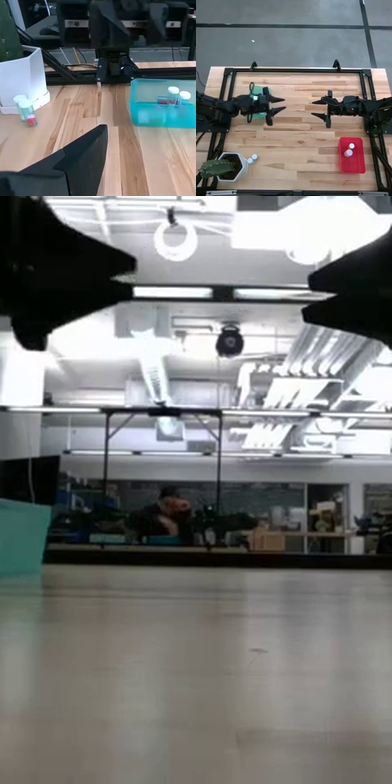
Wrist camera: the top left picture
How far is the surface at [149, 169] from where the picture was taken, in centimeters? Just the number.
32.2
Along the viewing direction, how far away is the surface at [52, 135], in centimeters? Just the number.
43.1
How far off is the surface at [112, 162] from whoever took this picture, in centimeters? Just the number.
34.6
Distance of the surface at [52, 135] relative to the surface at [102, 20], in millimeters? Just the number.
276
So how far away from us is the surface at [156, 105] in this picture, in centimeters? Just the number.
38.7
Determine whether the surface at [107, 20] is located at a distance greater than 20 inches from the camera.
No.
